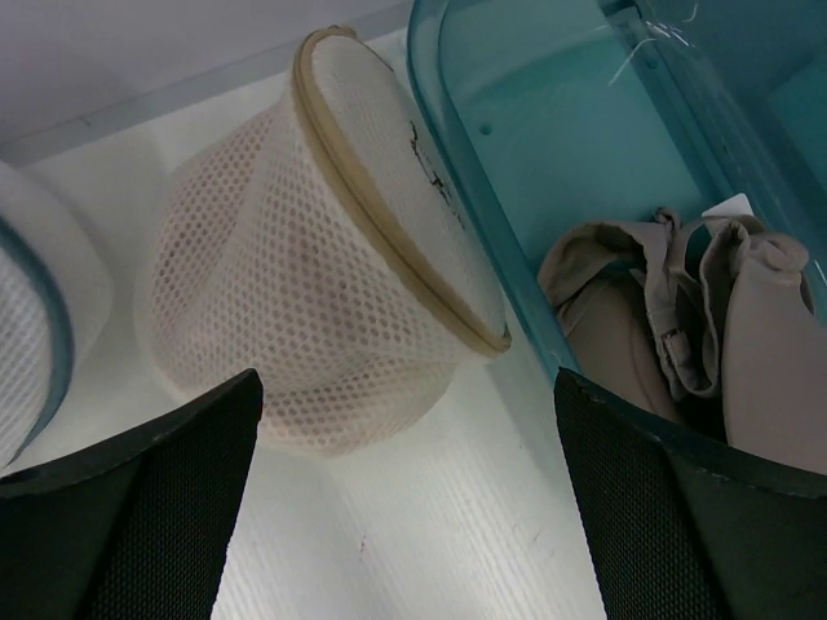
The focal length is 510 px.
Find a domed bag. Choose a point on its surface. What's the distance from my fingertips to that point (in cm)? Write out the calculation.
Where the fingertips would meet: at (404, 381), depth: about 14.9 cm
Domed bag: at (317, 258), depth: about 17.1 cm
Forward = object depth - fingertip depth = 17.1 - 14.9 = 2.2 cm
Right of the fingertips: about -3.0 cm
Down from the fingertips: about -3.8 cm
Total distance = sqrt(forward^2 + right^2 + down^2) = sqrt(2.2^2 + (-3.0)^2 + (-3.8)^2) = 5.3 cm
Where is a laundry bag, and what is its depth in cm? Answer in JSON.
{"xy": [56, 284], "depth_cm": 20.5}
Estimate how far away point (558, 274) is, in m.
0.29
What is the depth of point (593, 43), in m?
0.34
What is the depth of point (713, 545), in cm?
7.1
